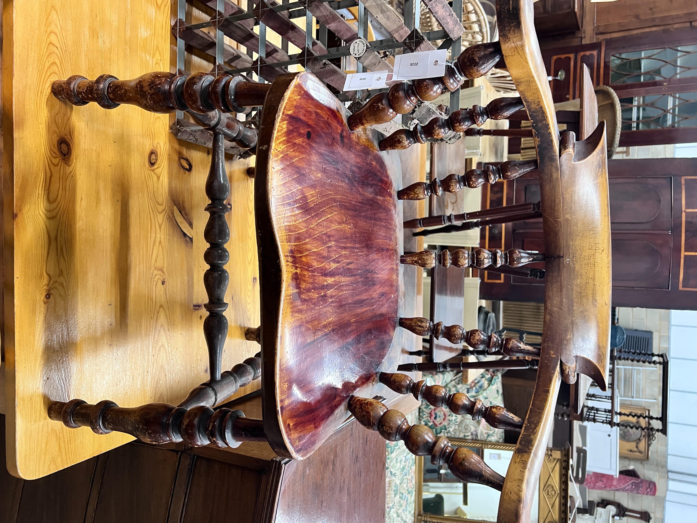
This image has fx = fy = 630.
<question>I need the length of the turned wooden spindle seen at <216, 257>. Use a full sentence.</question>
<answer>The longest measurement of the turned wooden spindle seen at <216, 257> is around 414 mm.</answer>
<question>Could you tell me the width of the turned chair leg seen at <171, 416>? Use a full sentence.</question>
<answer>Width-wise, the turned chair leg seen at <171, 416> comes in at 50 mm.</answer>
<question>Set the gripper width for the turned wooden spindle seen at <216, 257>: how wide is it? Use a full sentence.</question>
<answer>Measured across, the turned wooden spindle seen at <216, 257> comes to 42 mm.</answer>
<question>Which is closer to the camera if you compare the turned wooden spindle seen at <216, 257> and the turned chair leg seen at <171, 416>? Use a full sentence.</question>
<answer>Between the turned wooden spindle seen at <216, 257> and the turned chair leg seen at <171, 416>, the one that comes first in depth is the turned chair leg.</answer>
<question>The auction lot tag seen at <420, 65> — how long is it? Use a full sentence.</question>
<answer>The estimate for the length of the auction lot tag seen at <420, 65> is 74 mm.</answer>
